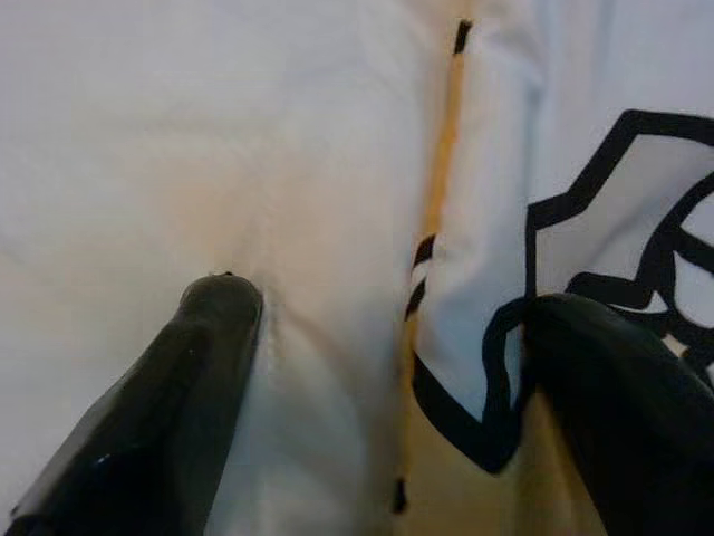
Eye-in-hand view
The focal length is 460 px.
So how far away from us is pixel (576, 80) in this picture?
4 in

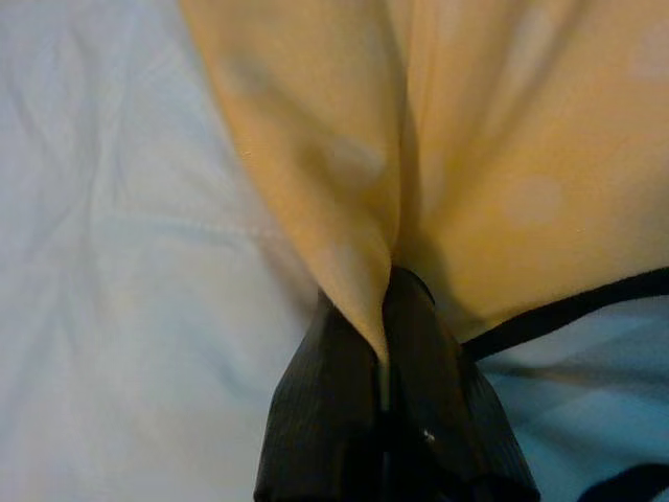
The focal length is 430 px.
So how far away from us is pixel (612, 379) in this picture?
3 in

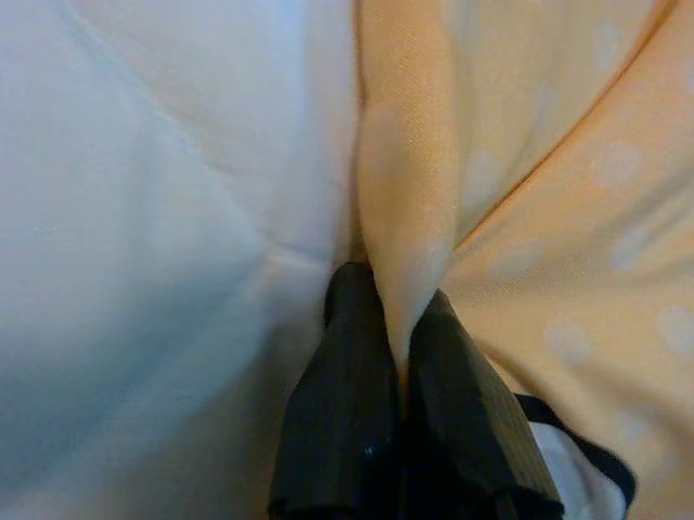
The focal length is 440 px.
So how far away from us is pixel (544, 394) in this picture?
4 in

